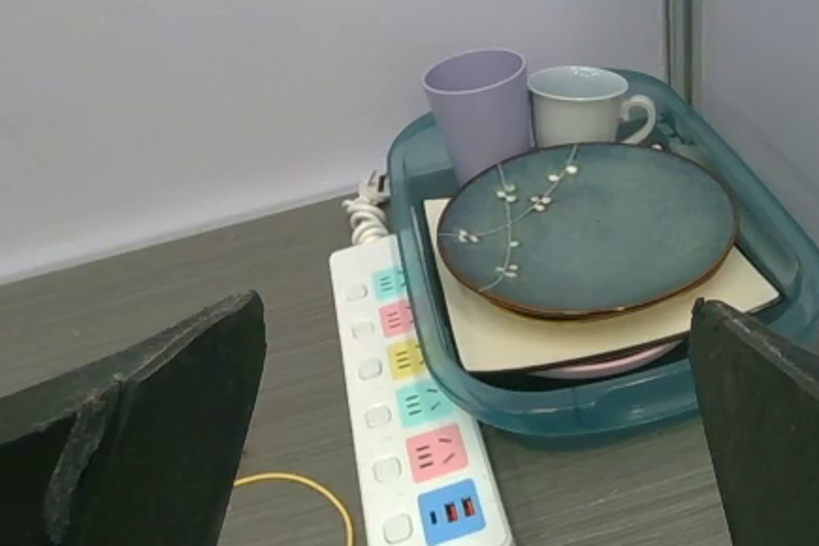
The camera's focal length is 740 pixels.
Operator: left or right to line up w/ the strip @ 415,428?
Robot: Left, that's it.
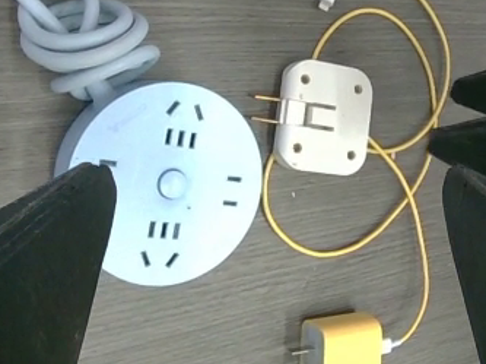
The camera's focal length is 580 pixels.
Operator: left or right to line up w/ the yellow charger @ 342,355?
Robot: Right, that's it.
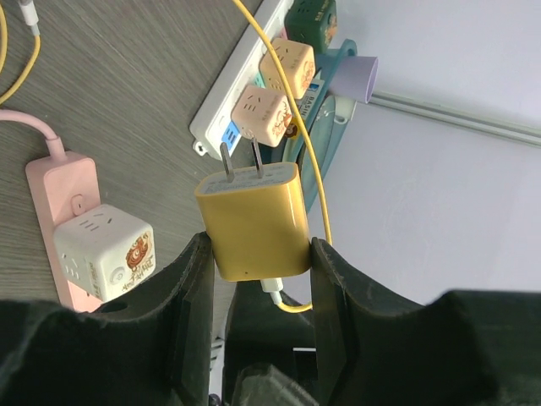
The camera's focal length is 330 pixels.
Operator: left or right to line up w/ the white cube @ 106,244?
Robot: Left, that's it.
